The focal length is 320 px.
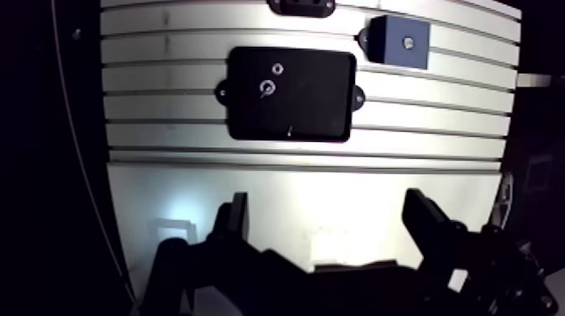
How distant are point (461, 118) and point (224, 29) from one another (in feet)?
1.503

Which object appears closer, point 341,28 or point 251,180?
point 341,28

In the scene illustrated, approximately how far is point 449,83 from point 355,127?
200 mm

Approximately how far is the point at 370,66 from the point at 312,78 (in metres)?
0.103

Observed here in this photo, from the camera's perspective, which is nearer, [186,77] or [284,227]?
[186,77]

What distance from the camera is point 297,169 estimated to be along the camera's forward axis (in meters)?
0.554

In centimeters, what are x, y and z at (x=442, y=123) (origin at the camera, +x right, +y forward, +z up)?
(32.0, 53.6, 6.9)

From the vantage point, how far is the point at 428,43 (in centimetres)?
42.0

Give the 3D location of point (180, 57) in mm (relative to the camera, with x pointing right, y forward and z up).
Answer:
(-145, 489, 168)

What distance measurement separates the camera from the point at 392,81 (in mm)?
510

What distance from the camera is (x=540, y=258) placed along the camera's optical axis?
1.713 metres

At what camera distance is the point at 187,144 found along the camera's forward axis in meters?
0.540

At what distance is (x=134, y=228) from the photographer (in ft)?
1.902

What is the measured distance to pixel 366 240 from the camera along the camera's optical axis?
0.604m

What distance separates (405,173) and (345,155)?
12.3 centimetres

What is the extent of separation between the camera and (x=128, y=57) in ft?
1.589

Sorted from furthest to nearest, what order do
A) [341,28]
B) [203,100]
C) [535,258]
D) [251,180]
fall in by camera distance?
[535,258] → [251,180] → [203,100] → [341,28]

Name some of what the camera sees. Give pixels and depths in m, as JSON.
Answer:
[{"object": "table", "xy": [168, 181], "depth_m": 0.547}]
